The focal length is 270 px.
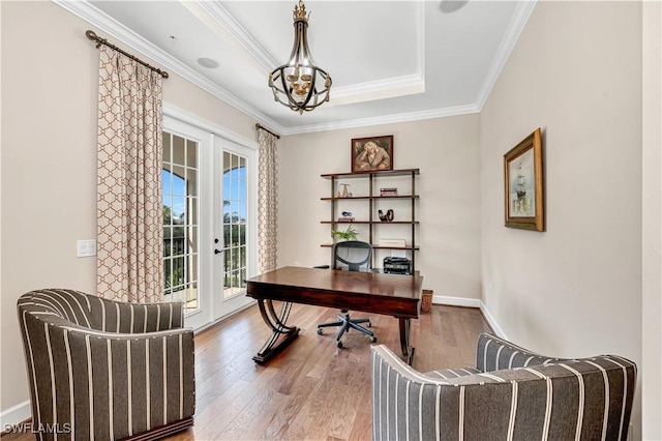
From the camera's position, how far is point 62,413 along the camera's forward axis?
4.30 feet

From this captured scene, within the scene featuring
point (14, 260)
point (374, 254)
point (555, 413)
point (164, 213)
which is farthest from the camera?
point (374, 254)

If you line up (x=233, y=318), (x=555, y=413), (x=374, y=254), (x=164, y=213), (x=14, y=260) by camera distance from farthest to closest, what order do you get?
(x=374, y=254) → (x=233, y=318) → (x=164, y=213) → (x=14, y=260) → (x=555, y=413)

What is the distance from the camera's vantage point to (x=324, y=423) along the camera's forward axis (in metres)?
1.69

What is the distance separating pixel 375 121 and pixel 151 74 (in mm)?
2962

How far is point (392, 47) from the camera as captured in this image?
2738 millimetres

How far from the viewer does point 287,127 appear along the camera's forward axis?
187 inches

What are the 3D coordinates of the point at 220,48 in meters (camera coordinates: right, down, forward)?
(-1.02, -1.59, 2.50)

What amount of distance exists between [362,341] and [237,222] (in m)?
2.33

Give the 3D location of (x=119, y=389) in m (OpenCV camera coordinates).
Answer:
(-1.08, 0.86, 1.38)

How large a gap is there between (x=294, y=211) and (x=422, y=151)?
2314 mm

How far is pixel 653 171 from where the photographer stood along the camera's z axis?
625 mm

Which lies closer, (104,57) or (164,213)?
(104,57)

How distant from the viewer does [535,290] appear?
76.1 inches

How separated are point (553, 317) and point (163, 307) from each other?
2531 mm

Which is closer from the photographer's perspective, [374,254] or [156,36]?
[156,36]

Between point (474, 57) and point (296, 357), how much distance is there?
3326mm

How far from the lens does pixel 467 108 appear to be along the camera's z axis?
3.78 meters

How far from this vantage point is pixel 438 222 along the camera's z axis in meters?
3.97

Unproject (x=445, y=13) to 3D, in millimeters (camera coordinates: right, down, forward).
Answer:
(870, -1571, 2061)

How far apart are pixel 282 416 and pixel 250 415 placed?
0.21 m

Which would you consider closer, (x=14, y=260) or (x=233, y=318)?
(x=14, y=260)

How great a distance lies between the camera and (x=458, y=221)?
3.87m
